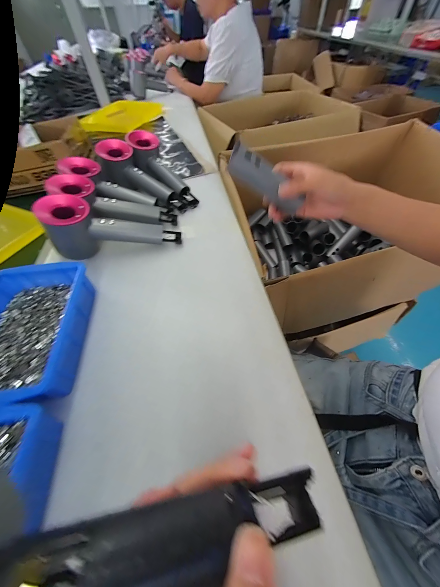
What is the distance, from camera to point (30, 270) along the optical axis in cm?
32.9

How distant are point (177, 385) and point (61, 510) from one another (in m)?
0.15

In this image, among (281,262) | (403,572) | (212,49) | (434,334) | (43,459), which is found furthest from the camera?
(212,49)

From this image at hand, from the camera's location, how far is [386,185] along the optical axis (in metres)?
0.71

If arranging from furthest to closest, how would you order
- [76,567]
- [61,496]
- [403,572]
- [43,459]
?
[403,572] → [43,459] → [61,496] → [76,567]

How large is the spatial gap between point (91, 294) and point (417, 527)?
52.2 centimetres

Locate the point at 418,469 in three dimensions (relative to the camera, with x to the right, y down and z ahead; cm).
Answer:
(24.6, 21.7, 26.2)

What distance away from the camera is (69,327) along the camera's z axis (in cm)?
29.6

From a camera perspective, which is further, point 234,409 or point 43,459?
point 234,409

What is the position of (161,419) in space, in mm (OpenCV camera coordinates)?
(-72, 155, 261)

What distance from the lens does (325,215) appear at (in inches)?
13.06

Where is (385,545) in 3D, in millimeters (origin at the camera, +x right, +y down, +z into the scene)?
(212, 322, 271)

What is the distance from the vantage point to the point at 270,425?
26.9cm

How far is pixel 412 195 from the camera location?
700 millimetres

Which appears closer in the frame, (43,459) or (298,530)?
(298,530)

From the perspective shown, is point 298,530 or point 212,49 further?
point 212,49

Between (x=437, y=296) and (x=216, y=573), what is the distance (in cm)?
108.8

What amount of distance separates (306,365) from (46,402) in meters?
0.42

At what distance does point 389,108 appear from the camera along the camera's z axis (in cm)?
187.2

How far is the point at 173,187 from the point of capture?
51.6 cm

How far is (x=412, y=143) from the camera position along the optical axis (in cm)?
61.5

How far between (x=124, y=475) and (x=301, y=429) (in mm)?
197

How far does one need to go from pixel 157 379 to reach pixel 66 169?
453 mm
